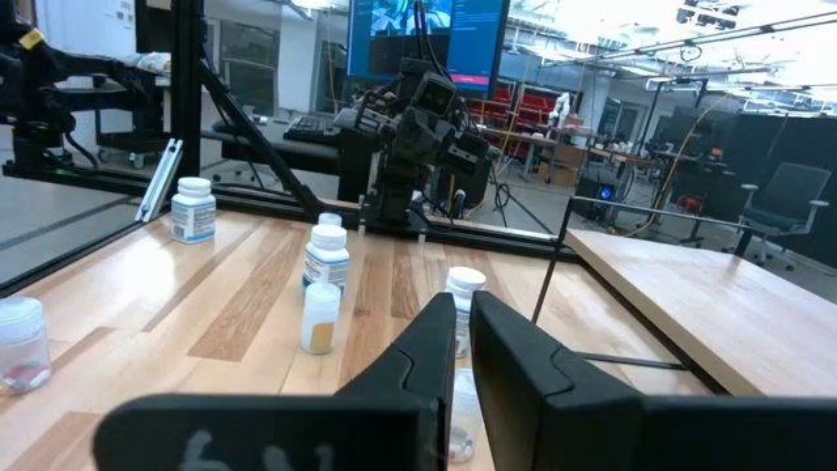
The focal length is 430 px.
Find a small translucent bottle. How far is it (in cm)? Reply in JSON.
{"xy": [24, 344], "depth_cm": 27.2}
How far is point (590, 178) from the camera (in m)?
3.56
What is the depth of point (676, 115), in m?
3.63
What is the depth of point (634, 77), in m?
3.94
